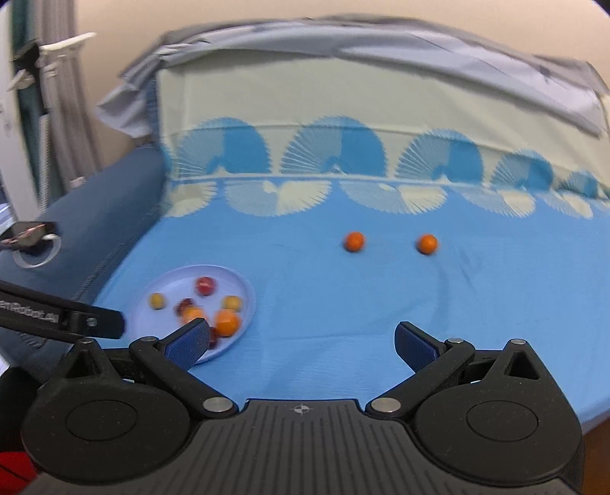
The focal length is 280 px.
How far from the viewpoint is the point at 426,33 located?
0.523 meters

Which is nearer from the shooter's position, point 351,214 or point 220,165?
point 351,214

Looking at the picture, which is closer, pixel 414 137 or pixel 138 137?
pixel 414 137

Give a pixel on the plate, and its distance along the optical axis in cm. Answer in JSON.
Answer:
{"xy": [244, 301], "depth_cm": 40.1}

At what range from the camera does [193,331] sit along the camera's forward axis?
0.112m

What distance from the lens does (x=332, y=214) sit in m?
0.610

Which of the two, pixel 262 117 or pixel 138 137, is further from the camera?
pixel 138 137

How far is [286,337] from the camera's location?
363 mm

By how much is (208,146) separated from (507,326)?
761mm

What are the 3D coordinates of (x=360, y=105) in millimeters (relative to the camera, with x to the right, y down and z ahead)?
(146, -377, 638)

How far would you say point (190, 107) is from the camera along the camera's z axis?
654 mm

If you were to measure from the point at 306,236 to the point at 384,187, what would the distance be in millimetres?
279

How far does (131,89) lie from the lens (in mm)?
609

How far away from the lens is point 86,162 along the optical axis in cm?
83.5

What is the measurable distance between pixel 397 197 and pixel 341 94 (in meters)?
0.294

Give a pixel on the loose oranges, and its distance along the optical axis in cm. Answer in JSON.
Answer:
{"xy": [355, 241], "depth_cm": 49.6}

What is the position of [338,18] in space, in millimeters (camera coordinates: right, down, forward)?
(101, -673, 596)

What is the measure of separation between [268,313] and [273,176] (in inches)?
17.14

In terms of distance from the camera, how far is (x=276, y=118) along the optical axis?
26.11 inches
